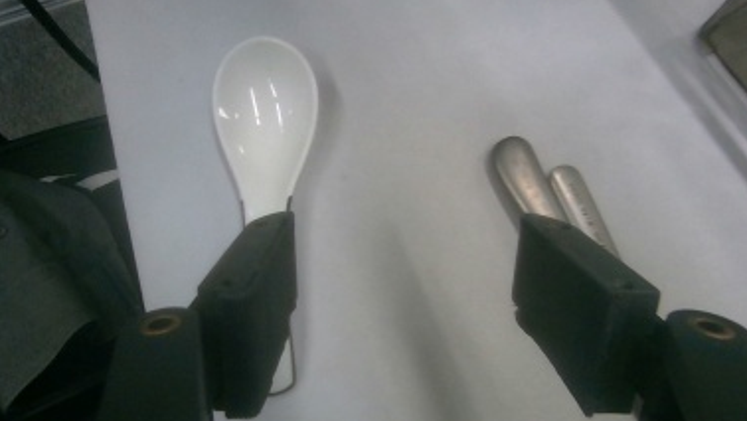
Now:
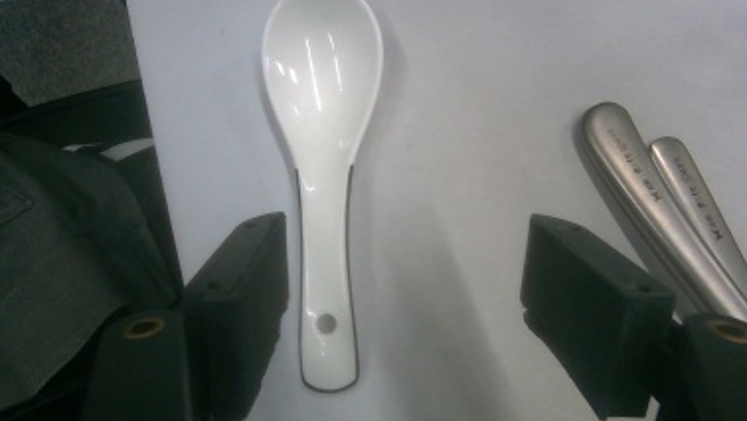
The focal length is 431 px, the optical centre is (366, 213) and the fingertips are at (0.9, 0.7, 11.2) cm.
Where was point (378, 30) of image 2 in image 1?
[313, 79]
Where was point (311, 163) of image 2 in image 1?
[255, 194]
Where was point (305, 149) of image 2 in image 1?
[250, 181]
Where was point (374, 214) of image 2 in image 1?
[311, 237]
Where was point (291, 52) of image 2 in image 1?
[238, 98]
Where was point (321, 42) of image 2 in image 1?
[263, 89]
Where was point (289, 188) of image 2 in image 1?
[237, 217]
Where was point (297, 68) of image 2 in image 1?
[243, 111]
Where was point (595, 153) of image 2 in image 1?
[502, 180]
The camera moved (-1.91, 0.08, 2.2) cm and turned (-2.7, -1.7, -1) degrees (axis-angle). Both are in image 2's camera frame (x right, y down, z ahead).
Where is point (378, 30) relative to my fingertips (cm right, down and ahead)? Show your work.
Same point in image 1: (313, 79)
Lens distortion: small
With the camera's turn undone = (313, 79) rotated by (2.7, 1.7, 1) degrees = (328, 56)
Shift in x = 328 - 378 = -50 px
Pixels from centre = 328 - 366 = -38 px
Depth = (focal length * move right - pixels from centre * move ahead) / shift = (431 * (-1.91) - (-38) * 2.2) / (-50) = (-823.21 - (-83.6)) / (-50) = -739.61 / (-50) = 14.8 cm
Right of the camera = (x - centre x) * depth / focal length = (378 - 366) * 14.8 / 431 = 0.4 cm
Down from the camera = (y - centre y) * depth / focal length = (30 - 213) * 14.8 / 431 = -6.3 cm
From the fingertips = (right, down, depth) - fingertips = (0.4, -6.3, 14.8) - (0.9, 0.7, 11.2) = (-0.5, -7.0, 3.6) cm
Between the fingers? no
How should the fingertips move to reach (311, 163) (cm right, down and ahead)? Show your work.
Same point in image 1: (255, 194)
Lens distortion: small
With the camera's turn undone = (255, 194) rotated by (2.7, 1.7, 1) degrees = (269, 172)
Shift in x = 269 - 311 = -42 px
Pixels from centre = 269 - 366 = -97 px
Depth = (focal length * move right - pixels from centre * move ahead) / shift = (431 * (-1.91) - (-97) * 2.2) / (-42) = (-823.21 - (-213.4)) / (-42) = -609.81 / (-42) = 14.5 cm
Right of the camera = (x - centre x) * depth / focal length = (311 - 366) * 14.5 / 431 = -1.9 cm
Down from the camera = (y - centre y) * depth / focal length = (163 - 213) * 14.5 / 431 = -1.7 cm
From the fingertips = (right, down, depth) - fingertips = (-1.9, -1.7, 14.5) - (0.9, 0.7, 11.2) = (-2.8, -2.4, 3.3) cm
Between the fingers? no
